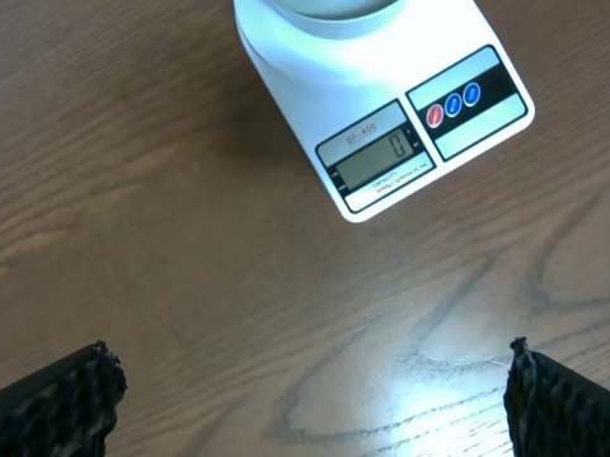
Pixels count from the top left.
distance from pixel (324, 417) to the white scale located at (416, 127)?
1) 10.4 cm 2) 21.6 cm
2) 21.6 cm
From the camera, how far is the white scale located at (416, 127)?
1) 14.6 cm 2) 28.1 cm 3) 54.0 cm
2) 28.1 cm
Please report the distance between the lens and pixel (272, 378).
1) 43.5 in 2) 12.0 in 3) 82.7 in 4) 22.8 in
2) 12.0 in
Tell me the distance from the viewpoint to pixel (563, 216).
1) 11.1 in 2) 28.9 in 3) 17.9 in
1) 11.1 in
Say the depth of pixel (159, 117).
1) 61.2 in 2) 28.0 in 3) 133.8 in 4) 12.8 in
4) 12.8 in
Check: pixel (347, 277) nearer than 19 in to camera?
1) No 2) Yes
2) Yes
